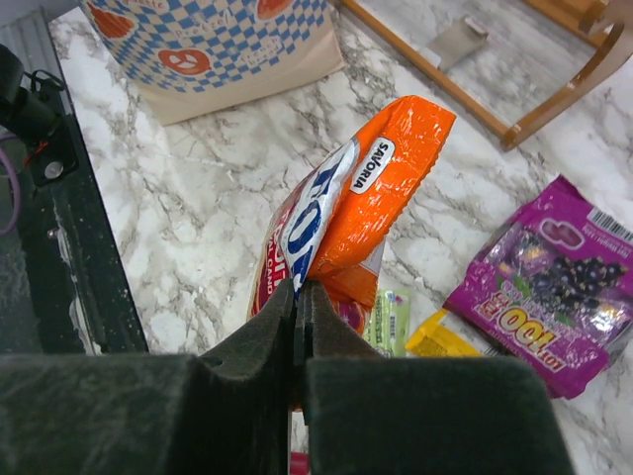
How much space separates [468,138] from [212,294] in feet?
1.178

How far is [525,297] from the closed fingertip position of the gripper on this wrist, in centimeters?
27.6

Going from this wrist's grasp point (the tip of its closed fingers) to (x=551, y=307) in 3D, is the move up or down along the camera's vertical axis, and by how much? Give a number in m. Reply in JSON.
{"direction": "down", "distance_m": 0.041}

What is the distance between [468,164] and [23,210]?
0.612 meters

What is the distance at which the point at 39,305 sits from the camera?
49.7cm

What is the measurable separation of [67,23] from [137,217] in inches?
17.52

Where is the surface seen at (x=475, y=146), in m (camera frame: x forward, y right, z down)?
(0.461, 0.187, -0.110)

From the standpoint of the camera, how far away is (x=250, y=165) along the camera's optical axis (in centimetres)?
51.1

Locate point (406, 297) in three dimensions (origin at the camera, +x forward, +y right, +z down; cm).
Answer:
(41.6, 9.5, 6.2)

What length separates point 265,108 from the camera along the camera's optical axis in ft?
1.767

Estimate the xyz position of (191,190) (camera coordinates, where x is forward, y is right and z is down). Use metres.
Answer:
(0.516, -0.168, -0.065)

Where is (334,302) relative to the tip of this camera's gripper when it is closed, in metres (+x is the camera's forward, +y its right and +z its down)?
(0.007, 0.013, 0.007)

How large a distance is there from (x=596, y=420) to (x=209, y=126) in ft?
1.822

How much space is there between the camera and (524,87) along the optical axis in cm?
47.6

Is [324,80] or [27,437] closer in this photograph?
[27,437]

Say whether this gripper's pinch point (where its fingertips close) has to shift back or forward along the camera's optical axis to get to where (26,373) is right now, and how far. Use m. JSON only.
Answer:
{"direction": "back", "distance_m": 0.116}

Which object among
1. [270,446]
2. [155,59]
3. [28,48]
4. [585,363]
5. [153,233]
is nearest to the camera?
[270,446]

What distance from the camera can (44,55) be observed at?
2.192 ft

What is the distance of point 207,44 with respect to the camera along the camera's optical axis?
1.224 ft

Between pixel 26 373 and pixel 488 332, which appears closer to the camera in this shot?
pixel 26 373

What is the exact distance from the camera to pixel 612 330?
1.047ft

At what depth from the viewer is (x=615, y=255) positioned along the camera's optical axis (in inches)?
13.36

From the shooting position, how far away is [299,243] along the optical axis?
138 millimetres

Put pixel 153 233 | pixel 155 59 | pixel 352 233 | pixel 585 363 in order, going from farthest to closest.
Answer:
pixel 153 233 → pixel 155 59 → pixel 585 363 → pixel 352 233

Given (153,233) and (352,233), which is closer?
(352,233)

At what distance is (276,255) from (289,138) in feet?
1.249

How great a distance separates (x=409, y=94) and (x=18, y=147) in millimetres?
600
